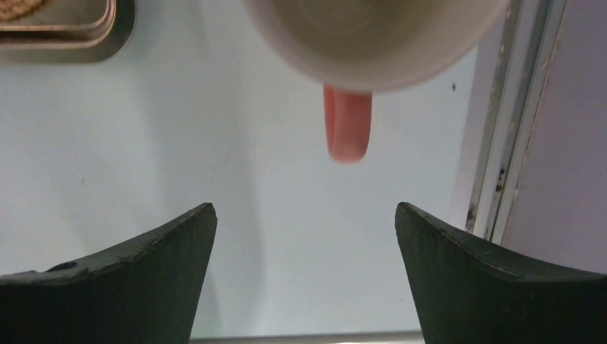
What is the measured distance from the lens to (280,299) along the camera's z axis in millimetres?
275

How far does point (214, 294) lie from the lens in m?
0.27

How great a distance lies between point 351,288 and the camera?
0.890 feet

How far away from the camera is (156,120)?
0.20 m

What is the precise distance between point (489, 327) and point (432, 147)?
0.16m

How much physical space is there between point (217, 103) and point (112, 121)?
0.07m

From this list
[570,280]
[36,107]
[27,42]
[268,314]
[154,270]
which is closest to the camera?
[570,280]

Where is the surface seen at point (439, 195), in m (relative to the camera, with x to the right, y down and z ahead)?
(0.102, 0.017, 0.233)

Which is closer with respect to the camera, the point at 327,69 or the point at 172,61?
the point at 327,69

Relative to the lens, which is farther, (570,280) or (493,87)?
(493,87)

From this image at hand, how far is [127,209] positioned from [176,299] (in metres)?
0.16

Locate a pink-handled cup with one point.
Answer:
[372,36]

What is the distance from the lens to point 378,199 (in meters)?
0.23

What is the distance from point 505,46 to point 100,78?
0.26 meters

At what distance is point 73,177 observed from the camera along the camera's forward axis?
22.1 centimetres

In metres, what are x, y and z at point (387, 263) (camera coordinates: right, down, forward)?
(0.069, 0.076, 0.261)

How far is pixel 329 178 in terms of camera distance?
225mm

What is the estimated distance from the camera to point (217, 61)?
19.0 centimetres

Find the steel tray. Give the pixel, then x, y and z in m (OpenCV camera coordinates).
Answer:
(107, 39), at (-0.113, -0.076, 0.174)
